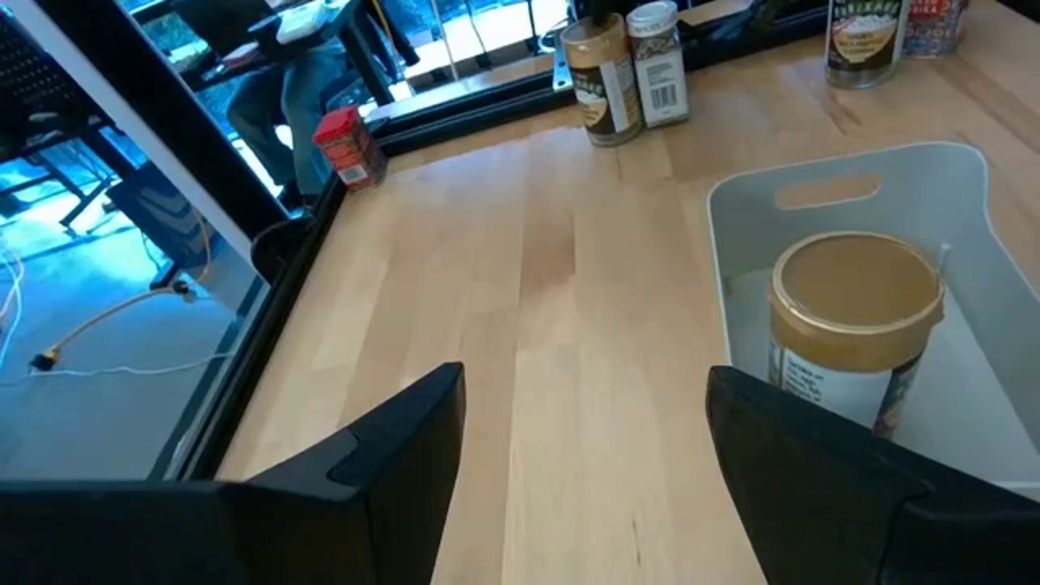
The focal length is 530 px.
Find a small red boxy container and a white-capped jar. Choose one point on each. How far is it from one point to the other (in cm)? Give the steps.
Small red boxy container: pixel (345, 140), depth ≈ 60.1 cm
White-capped jar: pixel (662, 39), depth ≈ 46.3 cm
Gap in the image plane ≈ 33.1 cm
Depth gap = 60.1 − 46.3 = 13.8 cm
Total distance = √(gap in the image plane² + depth gap²) = √(33.1² + 13.8²) = 35.9 cm
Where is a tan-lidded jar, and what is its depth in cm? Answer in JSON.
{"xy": [857, 290], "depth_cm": 20.3}
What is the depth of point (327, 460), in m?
0.066
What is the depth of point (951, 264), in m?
0.299
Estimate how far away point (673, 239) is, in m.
0.413
